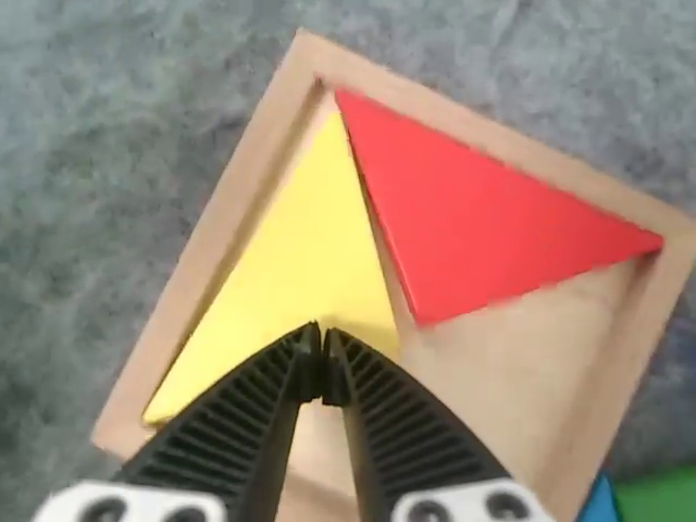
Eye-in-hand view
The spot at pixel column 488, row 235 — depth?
Approximately 5.1 inches.
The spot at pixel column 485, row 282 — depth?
Approximately 5.0 inches.
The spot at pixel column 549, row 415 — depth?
Approximately 5.3 inches.
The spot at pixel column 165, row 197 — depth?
Approximately 5.4 inches.
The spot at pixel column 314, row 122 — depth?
Approximately 5.3 inches.
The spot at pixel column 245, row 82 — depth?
Approximately 5.5 inches.
